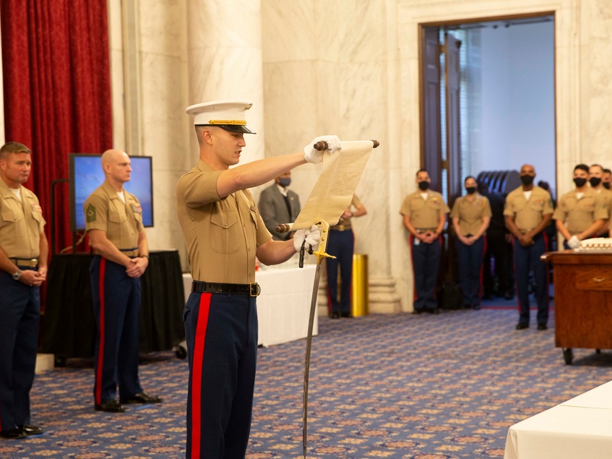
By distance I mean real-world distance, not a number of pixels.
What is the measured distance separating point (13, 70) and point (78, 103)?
3.20 feet

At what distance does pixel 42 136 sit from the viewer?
9065 millimetres

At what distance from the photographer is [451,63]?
13148 millimetres

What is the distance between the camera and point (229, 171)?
315 cm

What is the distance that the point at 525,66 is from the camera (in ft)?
62.2

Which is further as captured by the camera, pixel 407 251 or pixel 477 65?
pixel 477 65

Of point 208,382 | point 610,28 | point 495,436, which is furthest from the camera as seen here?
point 610,28

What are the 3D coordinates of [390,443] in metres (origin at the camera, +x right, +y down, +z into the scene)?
(0.48, 1.23, 5.19)

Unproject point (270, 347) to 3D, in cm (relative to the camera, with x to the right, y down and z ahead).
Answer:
(-36, 121, 931)

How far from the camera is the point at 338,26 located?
41.5ft

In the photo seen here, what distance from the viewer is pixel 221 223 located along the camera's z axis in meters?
3.35

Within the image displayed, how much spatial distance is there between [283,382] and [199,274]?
4052 mm

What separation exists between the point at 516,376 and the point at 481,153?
1185 cm

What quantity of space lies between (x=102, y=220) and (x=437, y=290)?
7249 mm

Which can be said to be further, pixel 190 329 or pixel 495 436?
pixel 495 436

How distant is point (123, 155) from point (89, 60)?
396 centimetres

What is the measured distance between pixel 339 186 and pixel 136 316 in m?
3.56

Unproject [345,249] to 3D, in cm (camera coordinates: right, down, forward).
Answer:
(52, 26, 1181)

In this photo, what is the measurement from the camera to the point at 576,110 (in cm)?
1145

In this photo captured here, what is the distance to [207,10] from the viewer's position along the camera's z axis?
412 inches

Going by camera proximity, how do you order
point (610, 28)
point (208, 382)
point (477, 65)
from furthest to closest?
1. point (477, 65)
2. point (610, 28)
3. point (208, 382)

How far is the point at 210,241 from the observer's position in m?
3.36

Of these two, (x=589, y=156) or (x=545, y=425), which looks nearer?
(x=545, y=425)
